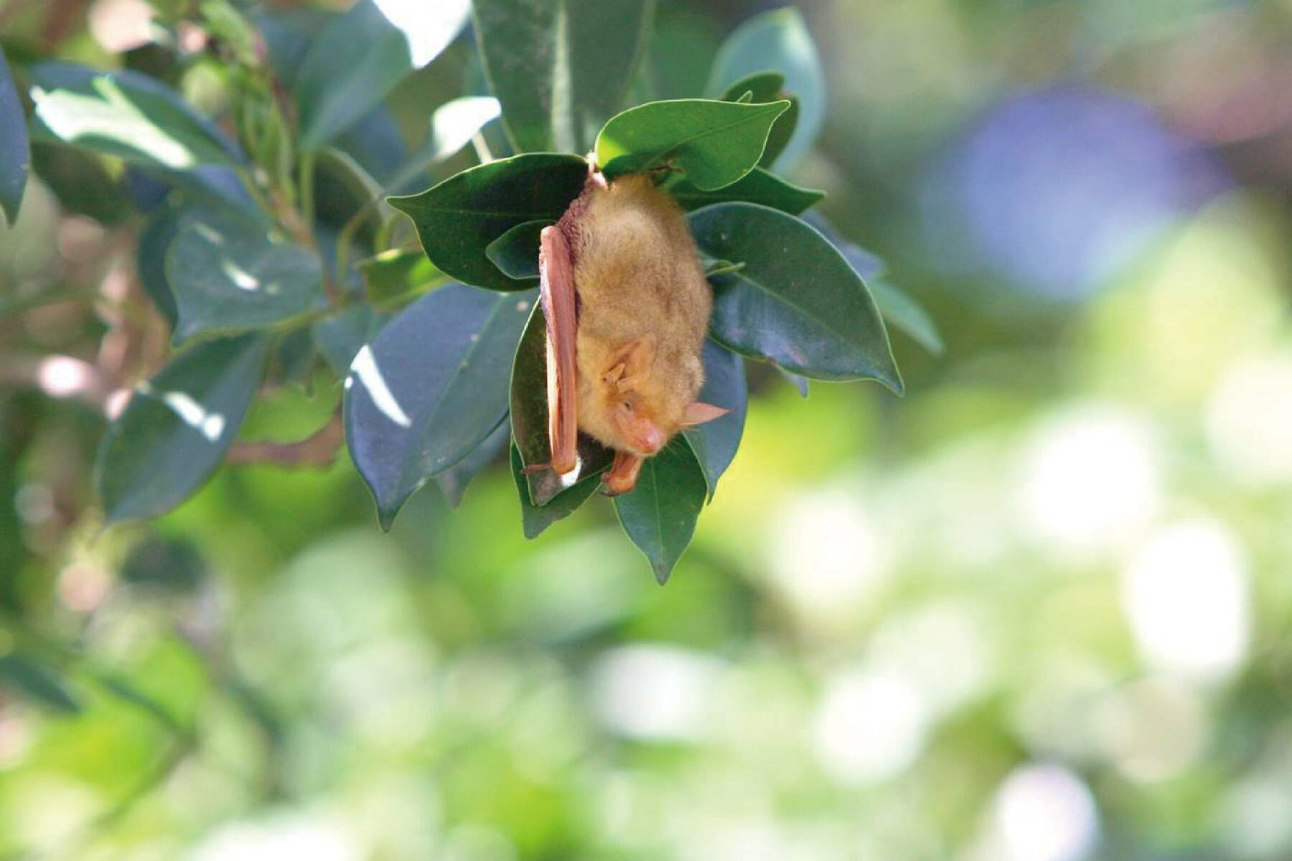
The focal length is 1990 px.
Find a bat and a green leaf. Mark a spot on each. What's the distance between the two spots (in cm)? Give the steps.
Bat: at (621, 324), depth ≈ 37.3 cm
Green leaf: at (431, 387), depth ≈ 39.4 cm
Gap across the image ≈ 4.0 cm
Depth gap = 39.4 - 37.3 = 2.1 cm
Total distance = sqrt(gap across the image^2 + depth gap^2) = sqrt(4.0^2 + 2.1^2) = 4.5 cm
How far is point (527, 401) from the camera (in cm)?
37.1
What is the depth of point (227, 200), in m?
0.473
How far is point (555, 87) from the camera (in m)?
0.415
